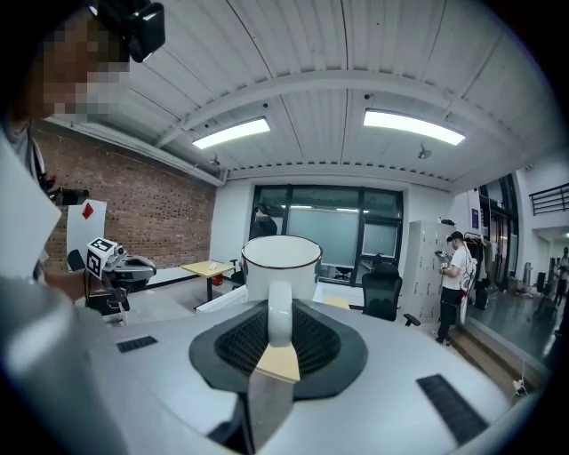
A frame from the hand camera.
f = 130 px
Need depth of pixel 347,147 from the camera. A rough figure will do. 77 in
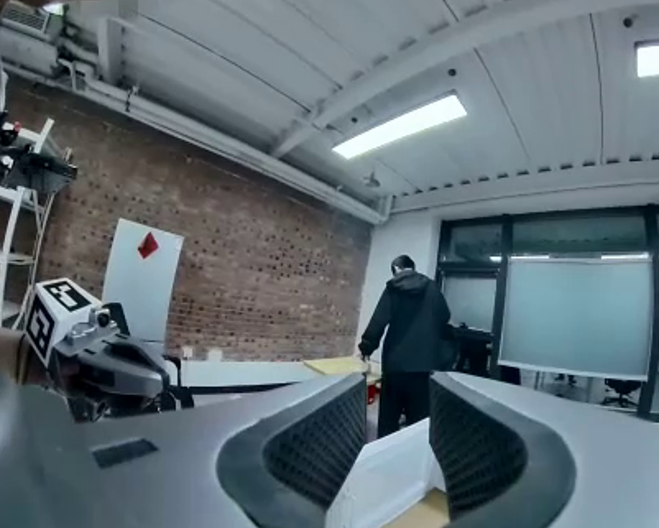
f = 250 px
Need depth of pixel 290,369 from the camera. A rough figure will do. 123 in
